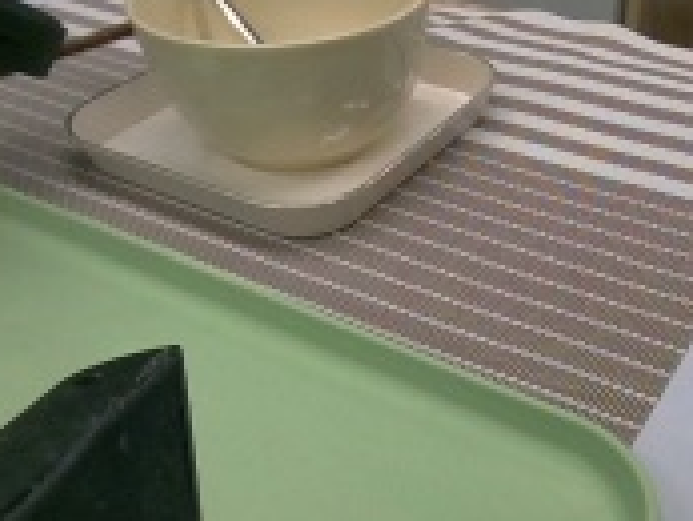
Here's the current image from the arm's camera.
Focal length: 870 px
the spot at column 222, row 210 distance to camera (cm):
35.3
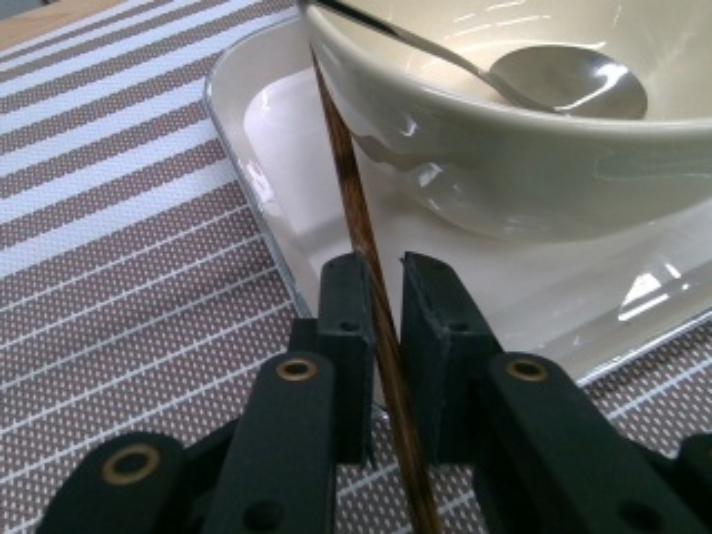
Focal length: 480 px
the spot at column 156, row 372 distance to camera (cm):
12.8
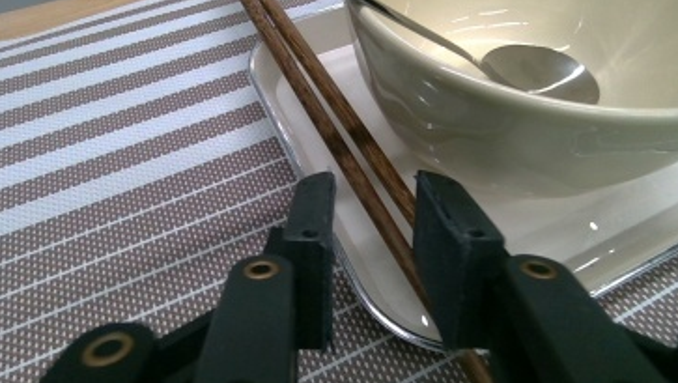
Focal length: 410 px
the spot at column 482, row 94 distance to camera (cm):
8.3
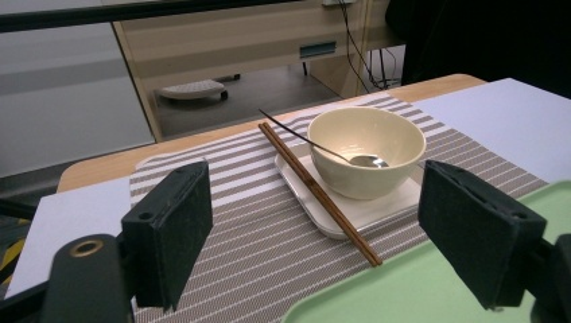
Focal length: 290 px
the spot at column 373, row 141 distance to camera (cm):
35.5
